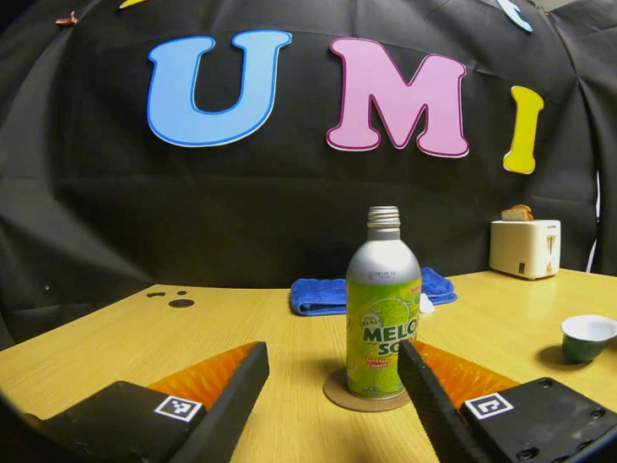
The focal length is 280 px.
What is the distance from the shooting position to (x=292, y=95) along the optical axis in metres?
0.486

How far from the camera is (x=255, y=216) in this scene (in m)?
0.560

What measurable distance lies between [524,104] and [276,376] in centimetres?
95.5

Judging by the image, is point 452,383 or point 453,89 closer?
point 452,383

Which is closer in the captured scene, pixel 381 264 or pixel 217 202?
pixel 381 264

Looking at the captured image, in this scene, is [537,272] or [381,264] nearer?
[381,264]

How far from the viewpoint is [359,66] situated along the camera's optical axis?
473mm

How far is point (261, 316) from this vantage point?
0.453m

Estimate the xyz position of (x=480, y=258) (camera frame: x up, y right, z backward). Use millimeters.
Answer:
(-94, 494, -662)

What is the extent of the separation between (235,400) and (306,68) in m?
0.603

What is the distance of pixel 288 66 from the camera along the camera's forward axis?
46.6 cm

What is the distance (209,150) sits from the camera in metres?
0.504

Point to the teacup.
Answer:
[589, 336]

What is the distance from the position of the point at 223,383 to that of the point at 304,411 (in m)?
0.145

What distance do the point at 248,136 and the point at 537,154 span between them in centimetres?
84.3

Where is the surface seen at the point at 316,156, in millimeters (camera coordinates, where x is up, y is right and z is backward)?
(173, 14, -533)

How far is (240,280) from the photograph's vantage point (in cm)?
61.2

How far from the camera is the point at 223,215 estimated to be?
1.810 feet
